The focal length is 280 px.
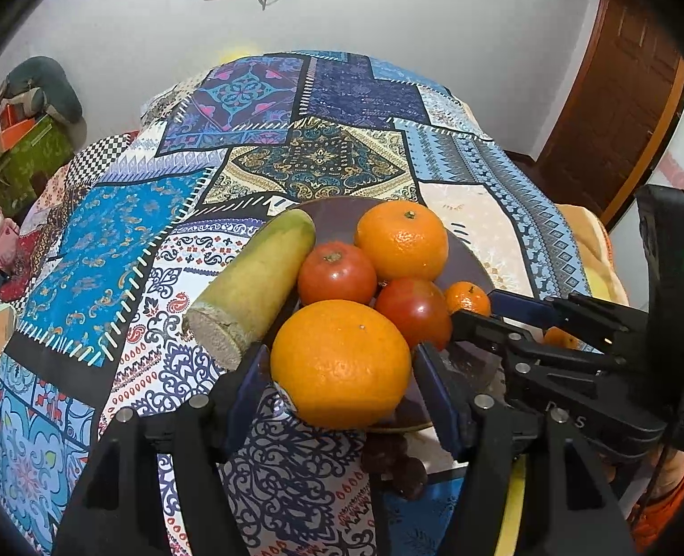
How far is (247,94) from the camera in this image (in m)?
0.354

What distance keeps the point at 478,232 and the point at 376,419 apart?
0.218m

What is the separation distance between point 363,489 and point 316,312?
0.097m

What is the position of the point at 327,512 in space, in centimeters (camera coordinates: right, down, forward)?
(-0.7, 11.4, 9.7)

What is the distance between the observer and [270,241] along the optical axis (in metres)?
0.152

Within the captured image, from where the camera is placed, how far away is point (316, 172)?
0.277 metres

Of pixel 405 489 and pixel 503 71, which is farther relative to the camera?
pixel 503 71

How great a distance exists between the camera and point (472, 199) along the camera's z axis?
0.282 m

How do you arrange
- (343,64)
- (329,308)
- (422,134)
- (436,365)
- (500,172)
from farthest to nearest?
1. (343,64)
2. (422,134)
3. (500,172)
4. (329,308)
5. (436,365)

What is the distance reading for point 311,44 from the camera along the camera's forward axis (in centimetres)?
90.1

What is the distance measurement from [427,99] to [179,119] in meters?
0.429

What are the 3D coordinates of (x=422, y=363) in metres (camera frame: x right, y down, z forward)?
(0.032, 0.034, 0.102)

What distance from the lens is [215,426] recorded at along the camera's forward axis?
6.6 cm

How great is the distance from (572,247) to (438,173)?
0.635 ft

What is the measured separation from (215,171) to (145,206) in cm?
9.6

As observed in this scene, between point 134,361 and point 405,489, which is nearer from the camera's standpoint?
point 405,489

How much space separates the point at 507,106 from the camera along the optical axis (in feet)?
4.366

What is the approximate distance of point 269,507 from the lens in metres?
0.098

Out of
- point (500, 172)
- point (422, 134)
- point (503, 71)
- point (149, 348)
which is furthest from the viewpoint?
point (503, 71)

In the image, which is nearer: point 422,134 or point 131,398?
point 131,398

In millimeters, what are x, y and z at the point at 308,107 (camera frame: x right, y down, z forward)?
(-49, -248, 342)

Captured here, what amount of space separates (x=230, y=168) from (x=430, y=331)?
0.924 ft

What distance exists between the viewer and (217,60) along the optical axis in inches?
32.95
